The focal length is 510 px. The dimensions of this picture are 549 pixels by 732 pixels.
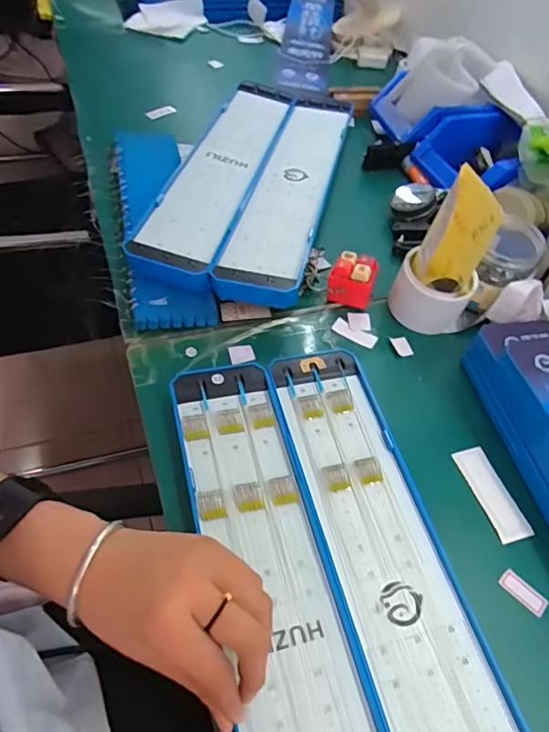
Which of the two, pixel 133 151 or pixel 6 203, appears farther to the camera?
pixel 6 203

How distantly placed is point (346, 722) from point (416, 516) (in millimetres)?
153

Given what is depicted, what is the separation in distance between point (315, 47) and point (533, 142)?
64.6 centimetres

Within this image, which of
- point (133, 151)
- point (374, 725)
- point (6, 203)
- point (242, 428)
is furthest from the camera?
point (6, 203)

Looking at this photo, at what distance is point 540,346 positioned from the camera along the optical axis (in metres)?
0.447

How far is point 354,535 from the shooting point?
0.392 m

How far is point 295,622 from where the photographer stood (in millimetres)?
349

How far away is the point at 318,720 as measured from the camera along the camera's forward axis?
317 millimetres

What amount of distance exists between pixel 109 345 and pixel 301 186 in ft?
3.183

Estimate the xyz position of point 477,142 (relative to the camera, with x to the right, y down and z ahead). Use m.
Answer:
(0.293, -0.322, 0.741)

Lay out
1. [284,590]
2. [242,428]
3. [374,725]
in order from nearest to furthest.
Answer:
[374,725], [284,590], [242,428]

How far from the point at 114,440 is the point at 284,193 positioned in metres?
0.824

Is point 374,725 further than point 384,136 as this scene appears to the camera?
No

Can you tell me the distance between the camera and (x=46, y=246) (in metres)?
0.779

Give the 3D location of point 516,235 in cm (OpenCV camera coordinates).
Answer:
(27.4, -14.7, 58.0)

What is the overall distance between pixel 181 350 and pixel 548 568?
0.361 m

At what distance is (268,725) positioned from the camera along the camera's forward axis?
311 millimetres

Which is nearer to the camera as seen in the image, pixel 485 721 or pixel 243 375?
pixel 485 721

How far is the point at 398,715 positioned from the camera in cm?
32.1

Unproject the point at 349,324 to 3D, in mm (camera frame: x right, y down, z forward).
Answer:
(79, -44, 541)

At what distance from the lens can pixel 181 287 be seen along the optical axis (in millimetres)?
524

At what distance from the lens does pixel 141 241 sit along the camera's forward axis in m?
0.543

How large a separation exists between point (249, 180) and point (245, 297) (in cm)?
21.6
